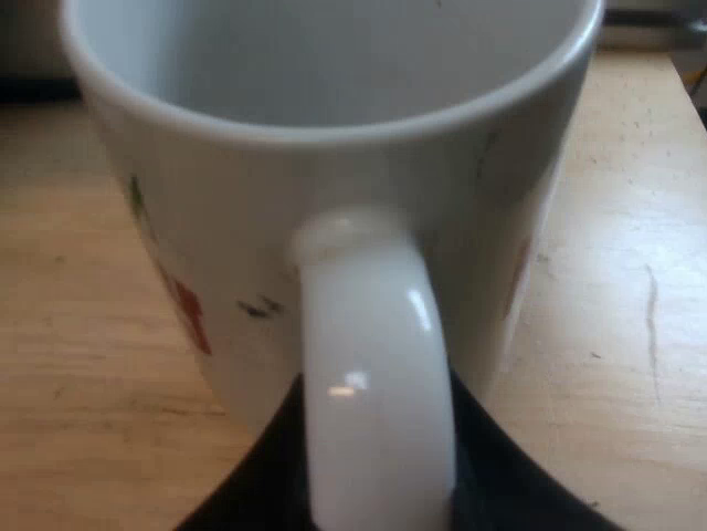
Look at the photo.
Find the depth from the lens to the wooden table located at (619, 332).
24 cm
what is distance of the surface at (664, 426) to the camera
21 cm
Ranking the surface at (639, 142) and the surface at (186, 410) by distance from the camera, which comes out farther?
the surface at (639, 142)
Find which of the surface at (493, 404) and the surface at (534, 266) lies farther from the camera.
the surface at (534, 266)
